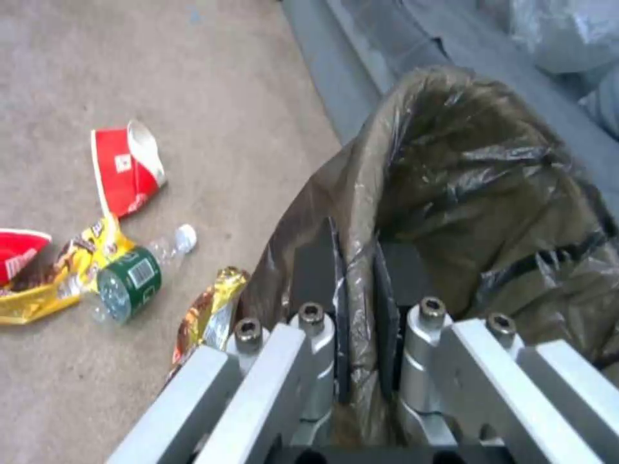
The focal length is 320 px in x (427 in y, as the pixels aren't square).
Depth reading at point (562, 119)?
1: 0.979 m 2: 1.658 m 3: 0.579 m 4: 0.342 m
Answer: 3
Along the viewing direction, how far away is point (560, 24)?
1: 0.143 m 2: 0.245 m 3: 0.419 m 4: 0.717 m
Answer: 4
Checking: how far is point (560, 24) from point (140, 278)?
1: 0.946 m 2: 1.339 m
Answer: 1
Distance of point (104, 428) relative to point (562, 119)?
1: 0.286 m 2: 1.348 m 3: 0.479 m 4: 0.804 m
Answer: 4
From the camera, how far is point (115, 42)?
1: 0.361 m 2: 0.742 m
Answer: 2
